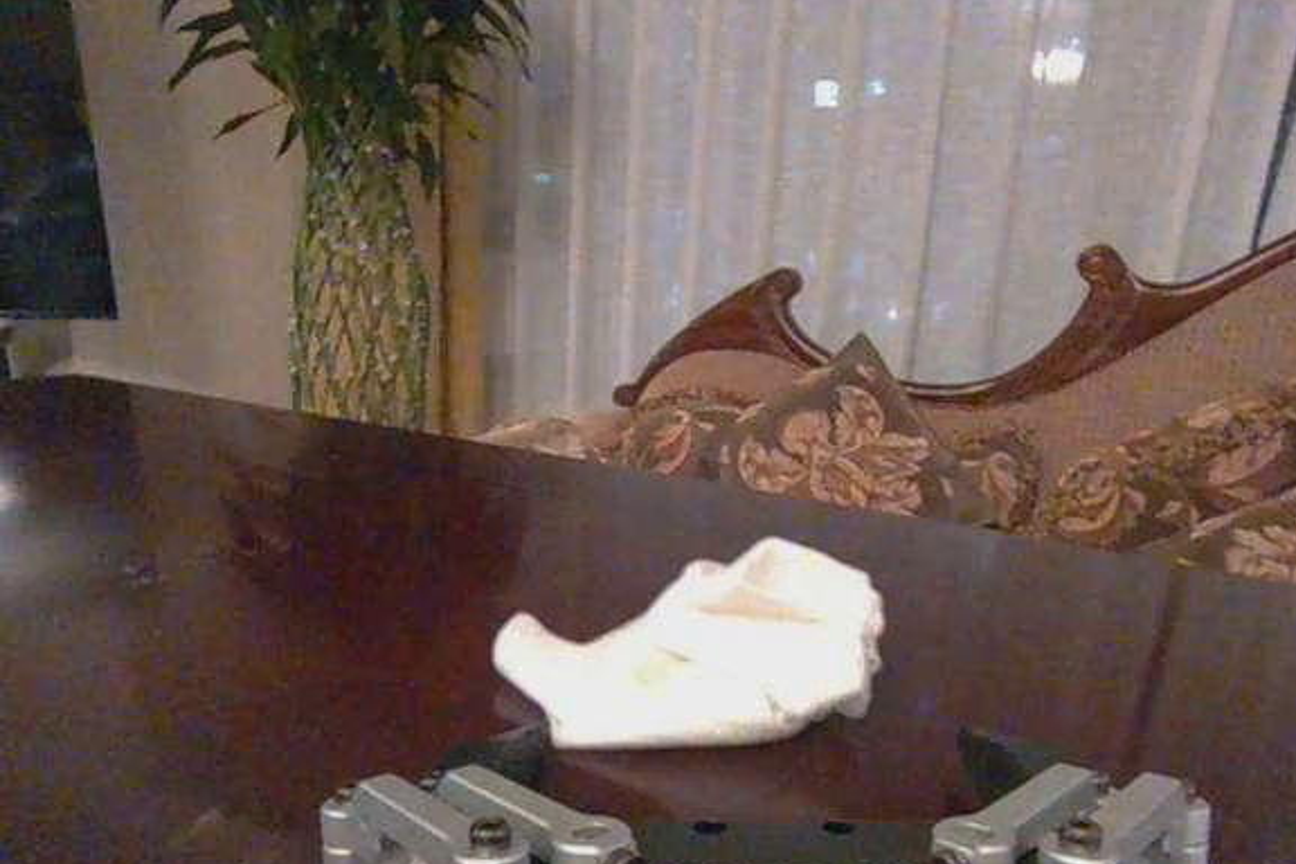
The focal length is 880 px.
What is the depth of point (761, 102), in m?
2.232
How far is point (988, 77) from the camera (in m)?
2.016
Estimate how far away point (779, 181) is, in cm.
226.6
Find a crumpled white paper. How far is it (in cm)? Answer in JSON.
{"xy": [700, 649], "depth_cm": 22.7}
